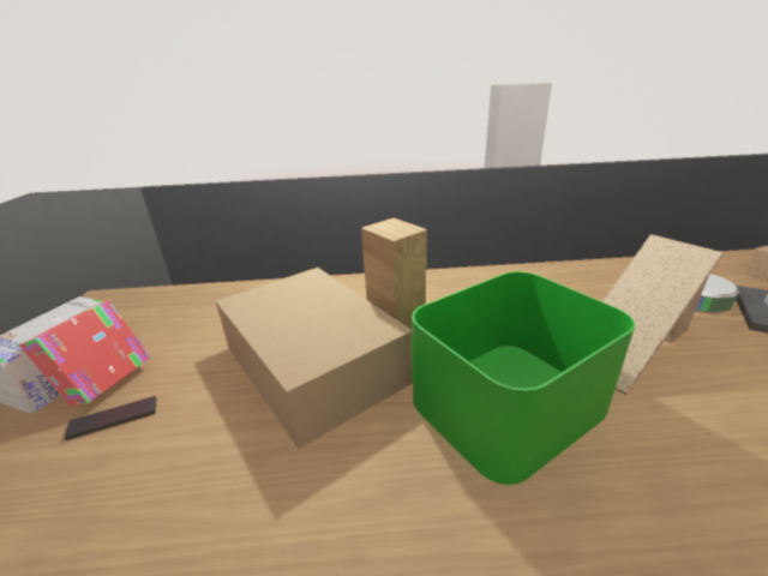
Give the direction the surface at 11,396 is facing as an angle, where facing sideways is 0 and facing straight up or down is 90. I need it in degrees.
about 0°

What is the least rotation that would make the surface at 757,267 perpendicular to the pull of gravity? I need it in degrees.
about 90°

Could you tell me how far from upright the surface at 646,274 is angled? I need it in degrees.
about 52°

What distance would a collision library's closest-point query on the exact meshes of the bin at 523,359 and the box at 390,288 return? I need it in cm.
about 5.3 cm

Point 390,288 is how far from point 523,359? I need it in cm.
about 20.7 cm

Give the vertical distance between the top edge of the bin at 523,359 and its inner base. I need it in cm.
about 11.6 cm

